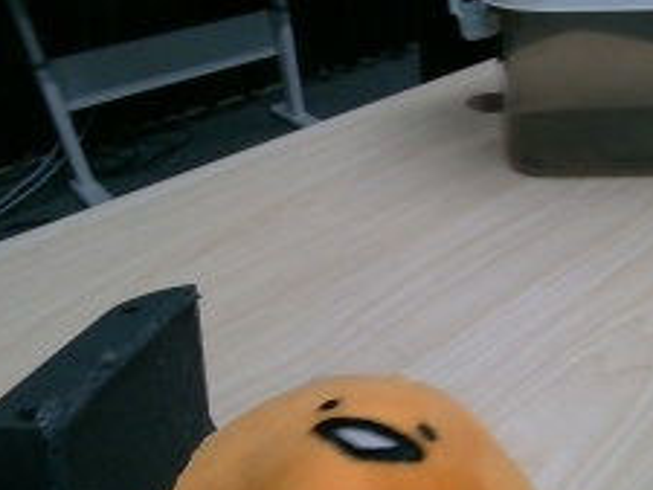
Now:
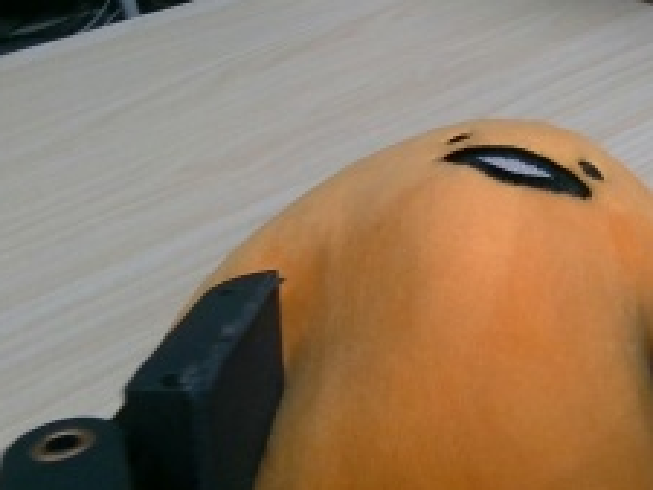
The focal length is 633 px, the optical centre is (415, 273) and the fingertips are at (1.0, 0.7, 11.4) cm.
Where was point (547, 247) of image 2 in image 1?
out of view
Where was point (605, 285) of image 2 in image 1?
out of view
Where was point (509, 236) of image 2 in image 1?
out of view
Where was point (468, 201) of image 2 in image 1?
[325, 480]
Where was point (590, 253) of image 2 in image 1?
out of view
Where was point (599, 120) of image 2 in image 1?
[481, 296]
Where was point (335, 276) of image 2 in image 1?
out of view
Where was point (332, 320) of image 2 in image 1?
out of view
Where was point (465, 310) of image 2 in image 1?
out of view
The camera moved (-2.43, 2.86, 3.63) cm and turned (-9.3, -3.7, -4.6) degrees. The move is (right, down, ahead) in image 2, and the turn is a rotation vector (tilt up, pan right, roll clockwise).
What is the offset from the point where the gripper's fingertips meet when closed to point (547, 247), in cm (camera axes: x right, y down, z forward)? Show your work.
Match in image 1: out of view, so can't triangulate
Depth ≈ 10.0 cm
Right of the camera = (x - centre x) · depth / focal length = (547 - 415) · 10.0 / 633 = 2.1 cm
Down from the camera = (y - centre y) · depth / focal length = (247 - 273) · 10.0 / 633 = -0.4 cm
From the fingertips = (right, down, depth) - fingertips = (2.1, -0.4, 10.0) - (1.0, 0.7, 11.4) = (1.1, -1.1, -1.4) cm
If I closed now, would that point be between the fingertips? maybe
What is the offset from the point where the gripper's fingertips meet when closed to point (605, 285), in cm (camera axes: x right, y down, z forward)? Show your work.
Match in image 1: out of view, so can't triangulate
Depth ≈ 10.2 cm
Right of the camera = (x - centre x) · depth / focal length = (605 - 415) · 10.2 / 633 = 3.1 cm
Down from the camera = (y - centre y) · depth / focal length = (285 - 273) · 10.2 / 633 = 0.2 cm
From the fingertips = (right, down, depth) - fingertips = (3.1, 0.2, 10.2) - (1.0, 0.7, 11.4) = (2.1, -0.5, -1.2) cm
If I closed now, would that point be between the fingertips? maybe
